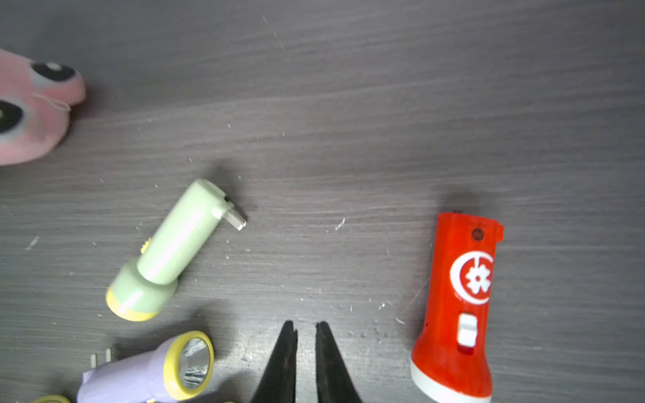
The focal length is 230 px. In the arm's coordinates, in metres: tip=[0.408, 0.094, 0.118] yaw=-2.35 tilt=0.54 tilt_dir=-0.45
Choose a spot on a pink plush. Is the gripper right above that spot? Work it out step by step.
Pink plush: pixel (50, 97)
Spot straight below the gripper: (334, 271)
Offset right in the picture ≈ -0.255 m
Offset up in the picture ≈ 0.144 m
Picture right, in the arm's axes = (cos(yaw), sin(yaw)) = (cos(-2.35), sin(-2.35)) = (-0.703, -0.711)
Picture up, in the arm's axes = (-sin(yaw), cos(yaw)) = (0.711, -0.703)
Move = offset right × picture right + offset up × picture up = -0.255 × (-0.703, -0.711) + 0.144 × (0.711, -0.703) = (0.282, 0.080) m
Goal = tip + move = (0.408, 0.094) + (0.282, 0.080) = (0.690, 0.174) m
Length of the move = √(0.282² + 0.080²) = 0.293 m
Lined up (within 0.02 m)? 0.293 ≥ 0.02, so no
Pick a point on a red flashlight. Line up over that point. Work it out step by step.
Red flashlight: pixel (451, 372)
Spot straight below the gripper: (334, 271)
Offset right in the picture ≈ 0.077 m
Offset up in the picture ≈ -0.045 m
Picture right, in the arm's axes = (cos(yaw), sin(yaw)) = (cos(-2.35), sin(-2.35)) = (-0.703, -0.711)
Picture up, in the arm's axes = (-sin(yaw), cos(yaw)) = (0.711, -0.703)
Move = offset right × picture right + offset up × picture up = 0.077 × (-0.703, -0.711) + (-0.045) × (0.711, -0.703) = (-0.086, -0.023) m
Goal = tip + move = (0.408, 0.094) + (-0.086, -0.023) = (0.322, 0.071) m
Length of the move = √((-0.086)² + (-0.023)²) = 0.089 m
Already lined up (within 0.02 m)? 0.089 ≥ 0.02, so no
